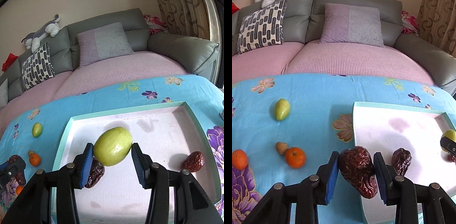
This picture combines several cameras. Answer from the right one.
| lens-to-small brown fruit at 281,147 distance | 7in |
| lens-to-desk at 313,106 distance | 11in |
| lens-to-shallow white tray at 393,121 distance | 10in |
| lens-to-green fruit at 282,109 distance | 9in |
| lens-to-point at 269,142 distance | 8in |
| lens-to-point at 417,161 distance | 8in |
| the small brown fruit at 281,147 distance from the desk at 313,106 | 5in |
